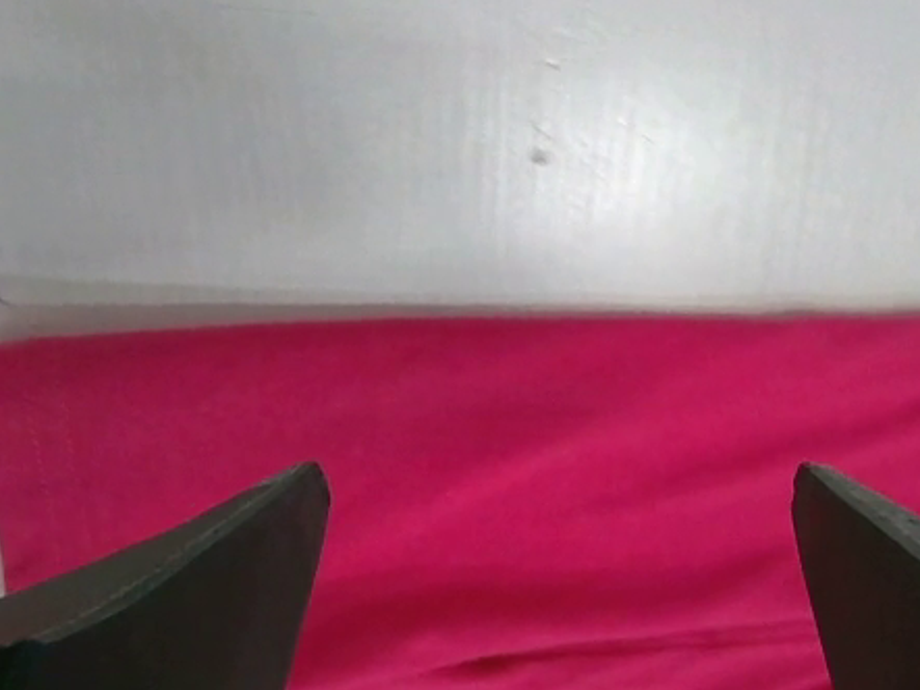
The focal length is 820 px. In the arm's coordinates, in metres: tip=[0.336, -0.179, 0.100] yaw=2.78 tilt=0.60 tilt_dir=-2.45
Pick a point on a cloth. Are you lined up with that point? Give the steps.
Cloth: pixel (563, 645)
Going straight down, the gripper lands at: (457, 349)
Gap right in the image ≈ 0.029 m
Gap up in the image ≈ -0.103 m
Image right, in the arm's axes = (cos(yaw), sin(yaw)) = (cos(2.78), sin(2.78)) = (-0.935, 0.354)
Image up, in the arm's axes = (-sin(yaw), cos(yaw)) = (-0.354, -0.935)
Move = gap right × image right + gap up × image up = 0.029 × (-0.935, 0.354) + (-0.103) × (-0.354, -0.935) = (0.009, 0.107) m
Goal = tip + move = (0.336, -0.179) + (0.009, 0.107) = (0.345, -0.072) m
Length of the move = √(0.009² + 0.107²) = 0.107 m
Lined up (within 0.02 m)? 0.107 ≥ 0.02, so no
